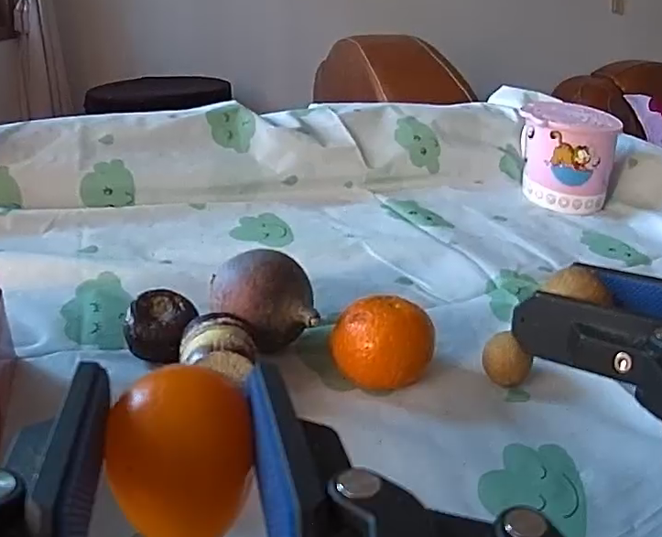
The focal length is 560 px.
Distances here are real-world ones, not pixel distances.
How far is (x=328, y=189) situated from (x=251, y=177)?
67 mm

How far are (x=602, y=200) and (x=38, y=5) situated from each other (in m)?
2.268

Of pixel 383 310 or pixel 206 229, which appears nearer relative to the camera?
pixel 383 310

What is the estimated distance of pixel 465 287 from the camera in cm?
33.6

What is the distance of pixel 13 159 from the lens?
0.392m

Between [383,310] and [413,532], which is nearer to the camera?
[413,532]

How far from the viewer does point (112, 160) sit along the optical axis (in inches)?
16.57

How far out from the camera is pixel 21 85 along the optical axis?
2.027m

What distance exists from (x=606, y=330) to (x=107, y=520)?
0.163m

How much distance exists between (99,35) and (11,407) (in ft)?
8.305

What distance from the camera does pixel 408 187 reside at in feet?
1.636

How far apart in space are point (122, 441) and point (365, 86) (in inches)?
58.68

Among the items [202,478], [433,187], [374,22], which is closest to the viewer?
[202,478]

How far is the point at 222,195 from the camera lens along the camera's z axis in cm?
44.3

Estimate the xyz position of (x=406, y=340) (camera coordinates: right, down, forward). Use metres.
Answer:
(0.033, 0.030, 0.237)

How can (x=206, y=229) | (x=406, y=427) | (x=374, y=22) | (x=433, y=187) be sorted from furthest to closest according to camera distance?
1. (x=374, y=22)
2. (x=433, y=187)
3. (x=206, y=229)
4. (x=406, y=427)

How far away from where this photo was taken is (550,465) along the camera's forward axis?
208 mm

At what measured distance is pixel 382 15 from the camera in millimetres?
2403

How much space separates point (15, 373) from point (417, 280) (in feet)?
0.769

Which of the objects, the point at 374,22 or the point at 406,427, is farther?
the point at 374,22

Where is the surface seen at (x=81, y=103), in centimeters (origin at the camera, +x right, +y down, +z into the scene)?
(-113.2, -77.1, 232.3)

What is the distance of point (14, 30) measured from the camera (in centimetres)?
191.9

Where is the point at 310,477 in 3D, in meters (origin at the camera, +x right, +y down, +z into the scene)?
(-0.002, 0.033, 0.085)
